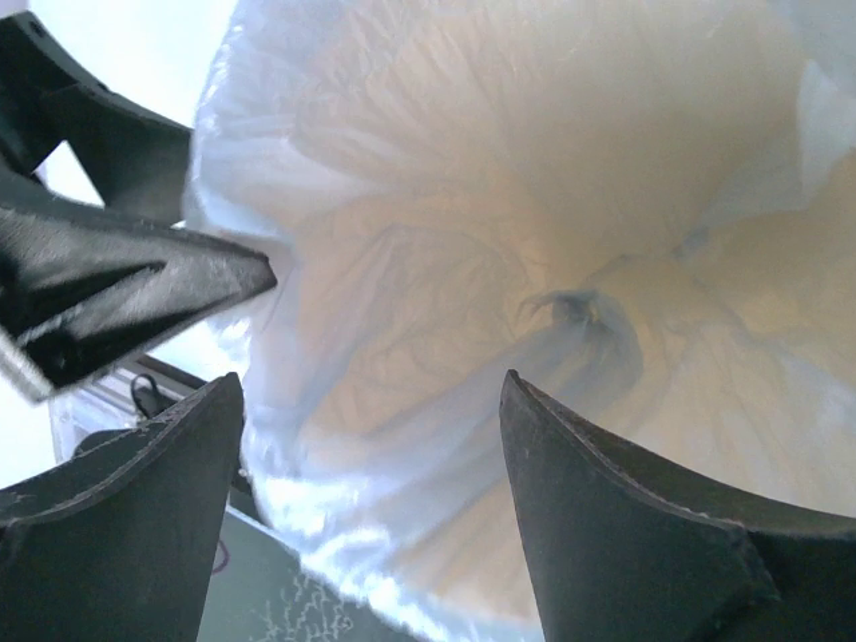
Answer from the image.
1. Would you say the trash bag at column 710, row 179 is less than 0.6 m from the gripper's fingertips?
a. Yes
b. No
a
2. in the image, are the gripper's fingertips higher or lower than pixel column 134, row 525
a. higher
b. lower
a
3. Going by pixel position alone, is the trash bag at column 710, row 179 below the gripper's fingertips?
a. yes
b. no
b
